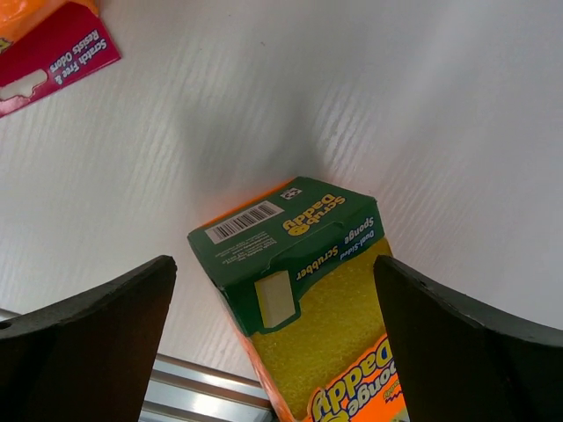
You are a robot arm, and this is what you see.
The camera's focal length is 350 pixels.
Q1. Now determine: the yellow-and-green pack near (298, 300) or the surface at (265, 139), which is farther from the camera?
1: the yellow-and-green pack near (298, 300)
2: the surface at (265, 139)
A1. 2: the surface at (265, 139)

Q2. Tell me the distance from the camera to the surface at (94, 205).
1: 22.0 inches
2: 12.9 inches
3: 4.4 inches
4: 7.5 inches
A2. 4: 7.5 inches

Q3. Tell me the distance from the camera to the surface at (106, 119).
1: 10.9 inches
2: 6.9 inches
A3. 2: 6.9 inches

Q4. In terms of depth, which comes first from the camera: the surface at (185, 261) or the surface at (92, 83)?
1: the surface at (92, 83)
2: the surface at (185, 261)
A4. 1: the surface at (92, 83)

